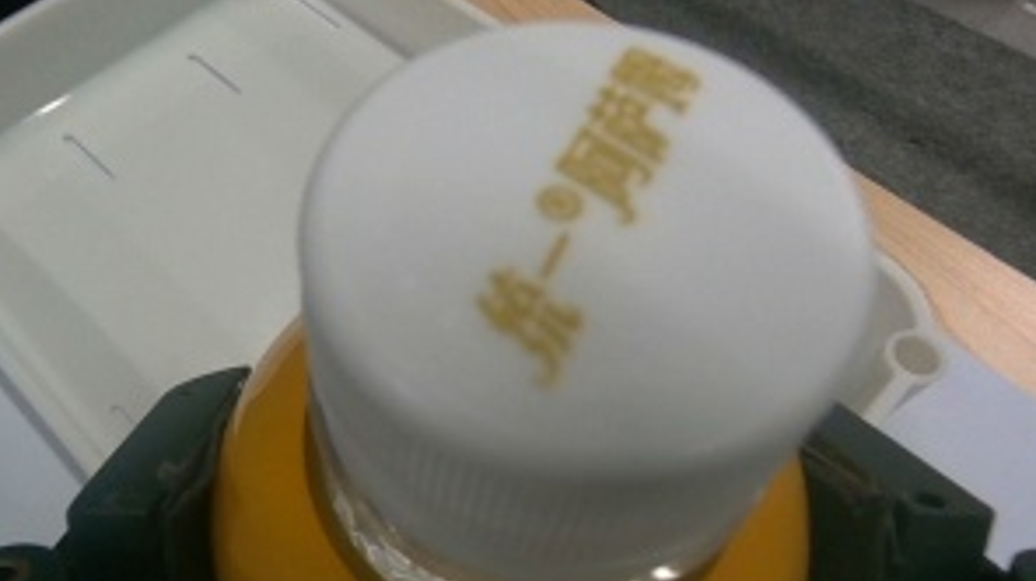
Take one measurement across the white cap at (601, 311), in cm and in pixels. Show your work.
Actual size ≈ 3.5 cm
Opposite edges: (306, 311), (866, 311)
Size in the image = 866 − 306 = 560 px
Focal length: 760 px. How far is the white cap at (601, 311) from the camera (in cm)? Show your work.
Distance from the camera = focal length × actual size / size in the image = 760 × 3.5 / 560 = 4.8 cm
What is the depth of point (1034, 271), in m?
1.021
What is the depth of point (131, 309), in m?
0.271
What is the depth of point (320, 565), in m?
0.070
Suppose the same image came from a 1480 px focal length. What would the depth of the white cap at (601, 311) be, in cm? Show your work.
Distance from the camera = focal length × actual size / size in the image = 1480 × 3.5 / 560 = 9.2 cm
